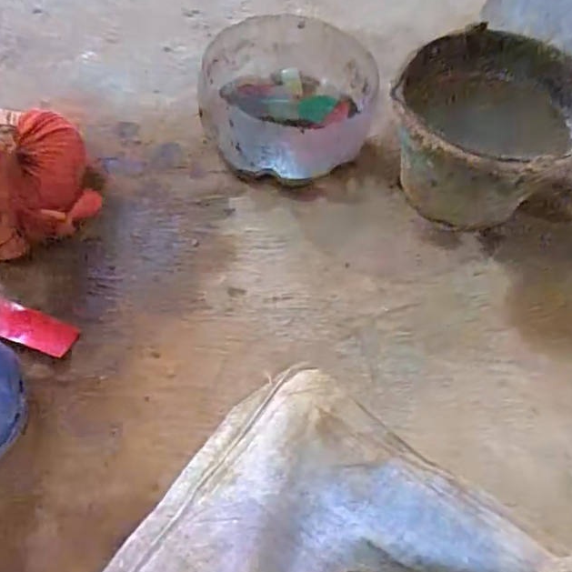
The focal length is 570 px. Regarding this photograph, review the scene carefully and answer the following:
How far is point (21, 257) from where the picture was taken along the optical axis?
69.9 centimetres

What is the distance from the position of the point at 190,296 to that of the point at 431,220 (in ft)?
1.11

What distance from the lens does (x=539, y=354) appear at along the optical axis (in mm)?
706

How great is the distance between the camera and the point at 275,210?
793 millimetres

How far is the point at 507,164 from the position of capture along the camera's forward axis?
0.66 metres

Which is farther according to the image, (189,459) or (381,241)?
(381,241)

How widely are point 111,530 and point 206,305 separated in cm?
28.4

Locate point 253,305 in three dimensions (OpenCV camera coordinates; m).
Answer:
(-0.046, 0.026, 0.719)

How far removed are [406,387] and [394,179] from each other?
11.85 inches

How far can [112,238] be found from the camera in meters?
0.74

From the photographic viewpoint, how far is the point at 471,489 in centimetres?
59.3

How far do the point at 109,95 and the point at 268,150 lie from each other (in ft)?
1.08

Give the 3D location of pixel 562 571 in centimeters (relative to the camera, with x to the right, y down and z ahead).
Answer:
(25.8, 27.2, 55.5)

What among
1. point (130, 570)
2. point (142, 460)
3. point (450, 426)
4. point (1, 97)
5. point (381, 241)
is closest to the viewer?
point (130, 570)

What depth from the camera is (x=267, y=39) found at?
846 mm

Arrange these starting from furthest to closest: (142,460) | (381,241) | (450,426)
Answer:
1. (381,241)
2. (450,426)
3. (142,460)

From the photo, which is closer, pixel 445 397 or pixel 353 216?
pixel 445 397

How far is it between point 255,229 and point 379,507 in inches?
15.08

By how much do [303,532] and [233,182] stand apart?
469 millimetres

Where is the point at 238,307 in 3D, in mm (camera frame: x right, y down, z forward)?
(-64, 29, 715)

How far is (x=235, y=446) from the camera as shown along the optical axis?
1.987 feet

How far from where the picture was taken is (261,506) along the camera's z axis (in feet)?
1.88

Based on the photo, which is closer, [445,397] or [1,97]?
[445,397]
